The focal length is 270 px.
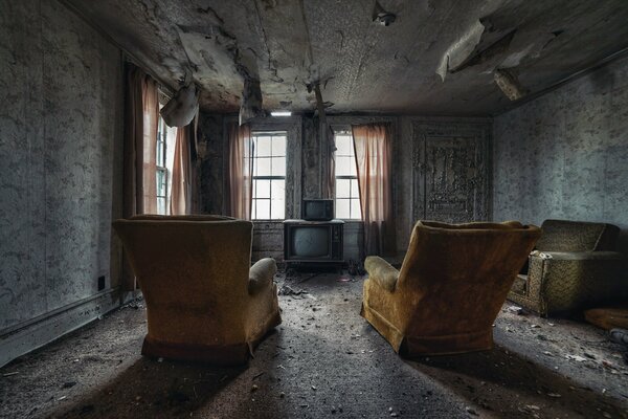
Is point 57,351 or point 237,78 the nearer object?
point 57,351

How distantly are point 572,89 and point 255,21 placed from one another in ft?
12.8

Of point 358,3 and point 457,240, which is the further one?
point 358,3

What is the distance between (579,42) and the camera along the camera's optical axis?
259cm

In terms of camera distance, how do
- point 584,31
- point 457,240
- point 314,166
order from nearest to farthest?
point 457,240 → point 584,31 → point 314,166

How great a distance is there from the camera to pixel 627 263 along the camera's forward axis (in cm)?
257

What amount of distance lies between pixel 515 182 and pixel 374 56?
320 centimetres

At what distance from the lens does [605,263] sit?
2406 millimetres

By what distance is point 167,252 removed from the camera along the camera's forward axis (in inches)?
54.9

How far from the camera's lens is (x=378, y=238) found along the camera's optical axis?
181 inches

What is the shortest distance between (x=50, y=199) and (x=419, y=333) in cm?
274

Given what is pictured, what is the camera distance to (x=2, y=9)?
161 cm

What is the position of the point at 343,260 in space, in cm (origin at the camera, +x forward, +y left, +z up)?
(423, -48, -81)

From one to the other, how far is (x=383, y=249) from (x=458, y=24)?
3.24m

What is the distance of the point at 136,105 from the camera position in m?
2.75

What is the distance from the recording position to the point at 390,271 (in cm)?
185

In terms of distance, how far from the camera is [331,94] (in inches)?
153

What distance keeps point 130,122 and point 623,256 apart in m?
4.85

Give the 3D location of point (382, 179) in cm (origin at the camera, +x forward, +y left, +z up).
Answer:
(459, -118, 52)

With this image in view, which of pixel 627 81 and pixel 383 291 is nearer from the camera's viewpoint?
pixel 383 291

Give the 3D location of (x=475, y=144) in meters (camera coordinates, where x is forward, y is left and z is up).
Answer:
(4.72, -2.87, 1.16)

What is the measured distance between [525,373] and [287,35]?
3152 mm

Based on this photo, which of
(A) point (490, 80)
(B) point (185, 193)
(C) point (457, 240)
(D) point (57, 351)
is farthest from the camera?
(B) point (185, 193)
